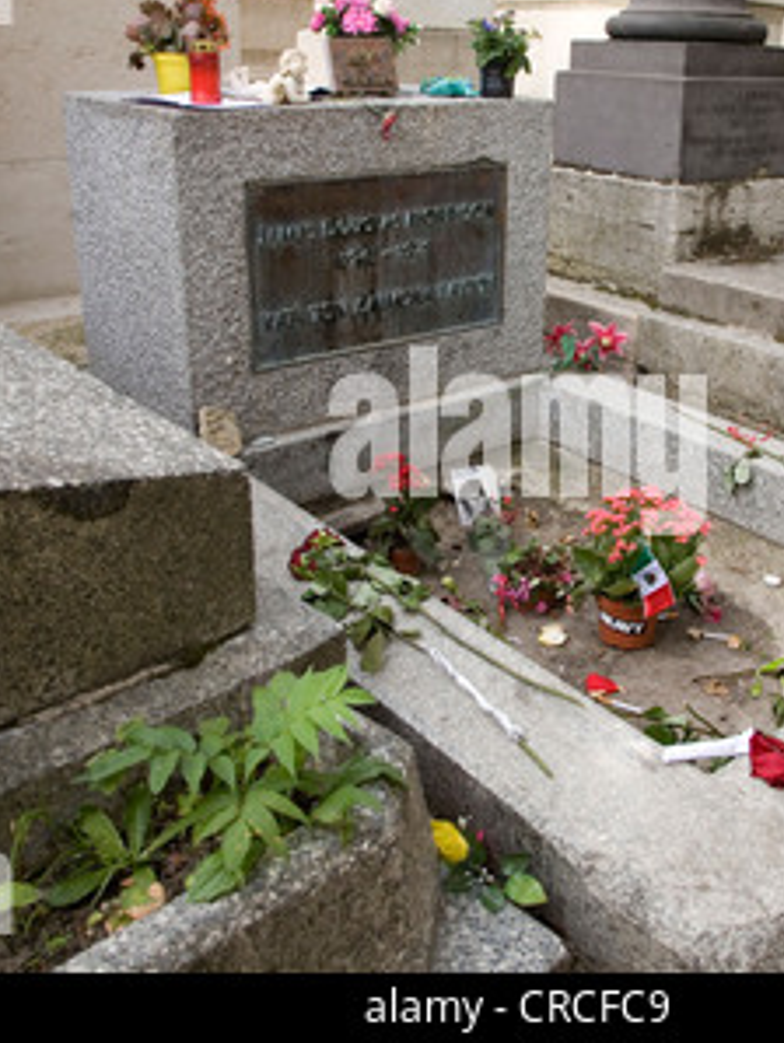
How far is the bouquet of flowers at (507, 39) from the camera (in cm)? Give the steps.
Edges: (471, 38), (536, 38)
True size ≈ 24.4 cm
Size in pixels = 536 − 471 = 65 px
Focal length ≈ 1110 px
Depth = focal length × true size / size in pixels = 1110 × 24.4 / 65 = 416.7 cm
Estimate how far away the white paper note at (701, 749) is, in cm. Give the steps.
Edges: (660, 760), (751, 743)
True size ≈ 18.8 cm
Size in pixels = √((751 − 660)² + (760 − 743)²) = 93 px
Depth = focal length × true size / size in pixels = 1110 × 18.8 / 93 = 224.4 cm
